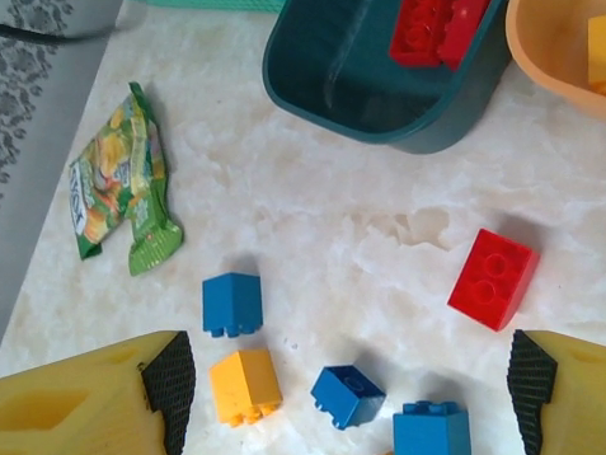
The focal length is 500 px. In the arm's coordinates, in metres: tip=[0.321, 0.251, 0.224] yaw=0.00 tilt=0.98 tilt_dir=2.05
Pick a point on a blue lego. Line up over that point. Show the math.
Blue lego: pixel (432, 434)
Where the gripper would land: (584, 360)
Gap right in the image ≈ -0.074 m
Gap up in the image ≈ -0.035 m
Image right, in the arm's axes = (cos(yaw), sin(yaw)) = (cos(0.00), sin(0.00)) = (1.000, 0.000)
Image up, in the arm's axes = (-sin(yaw), cos(yaw)) = (0.000, 1.000)
Move = gap right × image right + gap up × image up = -0.074 × (1.000, 0.000) + (-0.035) × (0.000, 1.000) = (-0.074, -0.035) m
Target = tip + move = (0.321, 0.251) + (-0.074, -0.035) = (0.247, 0.216) m
Length of the move = √((-0.074)² + (-0.035)²) = 0.082 m
Already lined up (within 0.02 m)? 0.082 ≥ 0.02, so no
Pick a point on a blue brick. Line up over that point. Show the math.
Blue brick: pixel (344, 393)
Where the gripper would land: (584, 360)
Gap right in the image ≈ -0.129 m
Gap up in the image ≈ -0.017 m
Image right, in the arm's axes = (cos(yaw), sin(yaw)) = (cos(0.00), sin(0.00)) = (1.000, 0.000)
Image up, in the arm's axes = (-sin(yaw), cos(yaw)) = (0.000, 1.000)
Move = gap right × image right + gap up × image up = -0.129 × (1.000, 0.000) + (-0.017) × (0.000, 1.000) = (-0.129, -0.017) m
Target = tip + move = (0.321, 0.251) + (-0.129, -0.017) = (0.192, 0.234) m
Length of the move = √((-0.129)² + (-0.017)²) = 0.130 m
Already lined up (within 0.02 m)? 0.130 ≥ 0.02, so no
